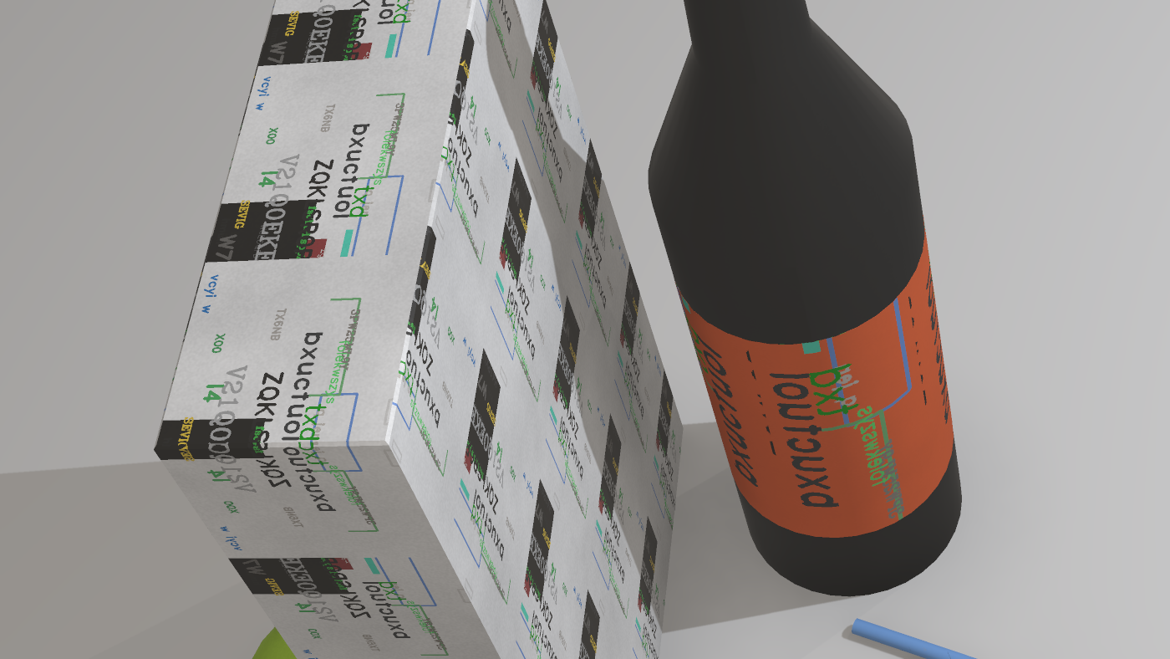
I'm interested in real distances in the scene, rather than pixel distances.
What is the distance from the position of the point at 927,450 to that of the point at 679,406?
133 mm

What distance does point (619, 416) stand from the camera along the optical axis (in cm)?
69.0

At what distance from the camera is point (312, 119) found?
0.532 meters

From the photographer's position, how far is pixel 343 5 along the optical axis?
554 millimetres

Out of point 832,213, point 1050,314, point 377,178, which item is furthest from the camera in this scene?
point 1050,314

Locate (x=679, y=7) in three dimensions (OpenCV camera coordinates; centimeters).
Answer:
(4.0, -13.8, 91.9)

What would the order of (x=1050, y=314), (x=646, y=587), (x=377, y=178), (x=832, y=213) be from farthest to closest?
(x=1050, y=314) → (x=646, y=587) → (x=832, y=213) → (x=377, y=178)

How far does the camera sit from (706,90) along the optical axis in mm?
571

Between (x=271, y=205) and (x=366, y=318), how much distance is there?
0.046 m

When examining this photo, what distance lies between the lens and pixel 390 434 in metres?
0.471

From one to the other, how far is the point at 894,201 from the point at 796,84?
0.165 ft

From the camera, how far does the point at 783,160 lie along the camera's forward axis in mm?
573

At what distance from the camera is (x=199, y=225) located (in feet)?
2.965

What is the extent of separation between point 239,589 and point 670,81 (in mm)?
276

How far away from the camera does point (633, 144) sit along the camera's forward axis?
2.882ft

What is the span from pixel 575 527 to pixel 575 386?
41 mm

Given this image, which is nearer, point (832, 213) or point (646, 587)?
point (832, 213)

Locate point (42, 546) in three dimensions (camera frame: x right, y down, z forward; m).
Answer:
(-0.207, 0.083, 0.823)

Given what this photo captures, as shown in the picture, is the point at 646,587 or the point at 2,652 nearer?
the point at 646,587

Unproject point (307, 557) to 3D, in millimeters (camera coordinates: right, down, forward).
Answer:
(-66, 55, 516)

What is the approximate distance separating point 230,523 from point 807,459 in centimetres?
22.2

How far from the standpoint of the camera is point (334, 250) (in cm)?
50.5
